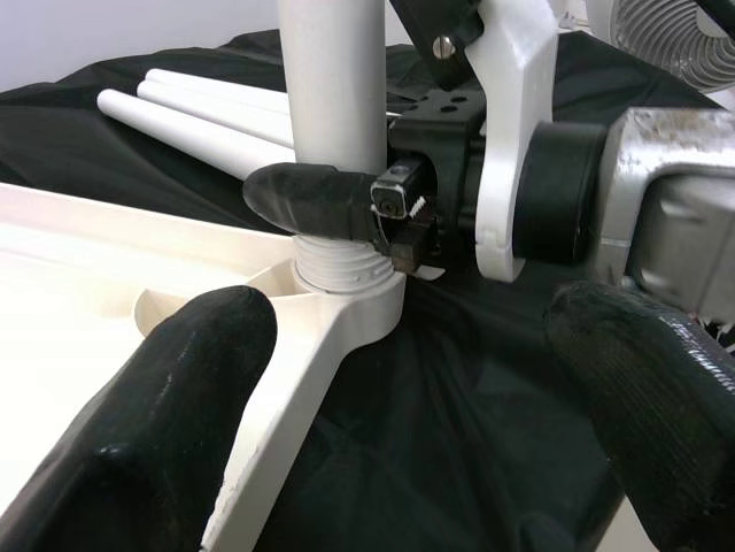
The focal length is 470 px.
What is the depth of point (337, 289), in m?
0.19
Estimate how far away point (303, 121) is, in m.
0.17
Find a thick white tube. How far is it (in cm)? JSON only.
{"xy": [238, 154], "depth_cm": 28.3}
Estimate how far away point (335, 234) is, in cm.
16.5
